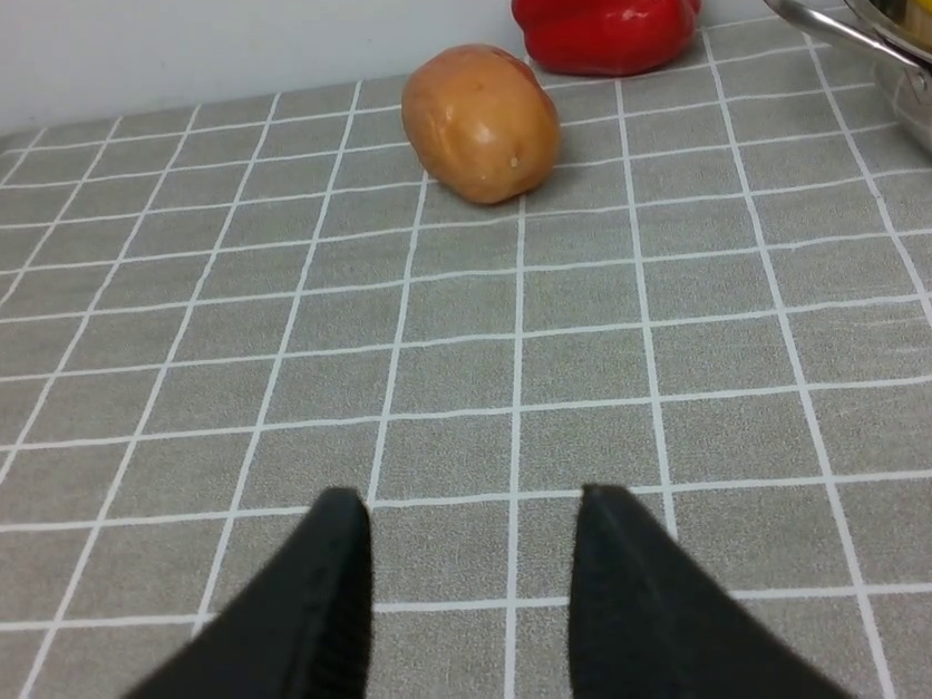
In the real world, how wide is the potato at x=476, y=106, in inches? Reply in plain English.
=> Measured across, the potato at x=476, y=106 comes to 2.4 in.
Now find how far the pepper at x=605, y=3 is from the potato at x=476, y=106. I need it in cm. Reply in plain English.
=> A straight line from the potato at x=476, y=106 to the pepper at x=605, y=3 would be 11.2 cm long.
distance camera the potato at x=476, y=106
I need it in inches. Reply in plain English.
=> Relative to the camera, the potato at x=476, y=106 sits at a depth of 16.0 in.
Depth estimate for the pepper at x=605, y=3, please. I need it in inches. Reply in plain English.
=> From the viewpoint of this photo, the pepper at x=605, y=3 is 18.7 in away.
